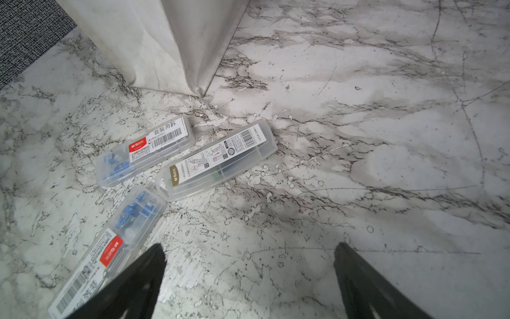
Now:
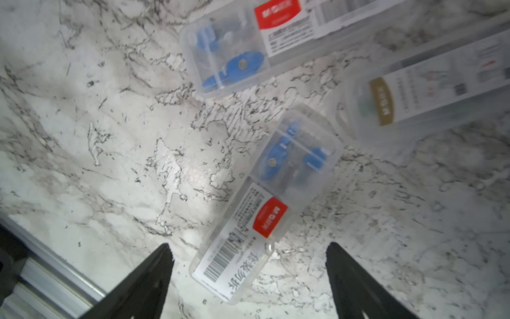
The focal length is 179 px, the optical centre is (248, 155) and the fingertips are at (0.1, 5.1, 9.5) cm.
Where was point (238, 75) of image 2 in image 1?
[116, 172]
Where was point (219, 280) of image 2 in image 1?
[64, 312]
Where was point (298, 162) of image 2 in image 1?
[136, 213]
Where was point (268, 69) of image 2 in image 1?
[129, 167]
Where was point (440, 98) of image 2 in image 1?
[198, 170]
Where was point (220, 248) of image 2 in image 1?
[74, 281]
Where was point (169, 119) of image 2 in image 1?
[84, 201]
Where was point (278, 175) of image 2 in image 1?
[123, 221]
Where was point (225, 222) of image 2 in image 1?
[84, 258]
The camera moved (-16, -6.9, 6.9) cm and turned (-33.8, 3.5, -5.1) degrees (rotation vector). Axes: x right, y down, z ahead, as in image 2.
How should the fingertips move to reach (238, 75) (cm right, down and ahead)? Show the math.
Same point in image 1: (116, 172)
Lens distortion: small
Corrected for the turn = (116, 172) rotated by (33.8, -3.5, 5.1) degrees = (79, 40)
Shift in x = 79 - 238 = -159 px
Pixels from centre = 79 - 248 = -169 px
Depth = (focal length * move right - pixels from centre * move ahead) / shift = (179 * (-16) - (-169) * 6.9) / (-159) = (-2864 - (-1166.1)) / (-159) = -1697.9 / (-159) = 10.7 cm
Right of the camera ≈ -0.6 cm
Down from the camera ≈ -4.4 cm
From the fingertips = (right, down, depth) - fingertips = (-0.6, -4.4, 10.7) - (0.1, 5.1, 9.5) = (-0.7, -9.5, 1.2) cm
Between the fingers? no
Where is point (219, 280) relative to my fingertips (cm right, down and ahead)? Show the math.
Same point in image 1: (64, 312)
Lens distortion: small
Corrected for the turn = (64, 312) rotated by (33.8, -3.5, 5.1) degrees = (81, 170)
Shift in x = 81 - 219 = -138 px
Pixels from centre = 81 - 248 = -167 px
Depth = (focal length * move right - pixels from centre * move ahead) / shift = (179 * (-16) - (-167) * 6.9) / (-138) = (-2864 - (-1152.3)) / (-138) = -1711.7 / (-138) = 12.4 cm
Right of the camera ≈ -2.0 cm
Down from the camera ≈ 8.2 cm
From the fingertips = (right, down, depth) - fingertips = (-2.0, 8.2, 12.4) - (0.1, 5.1, 9.5) = (-2.1, 3.1, 2.9) cm
Between the fingers? no
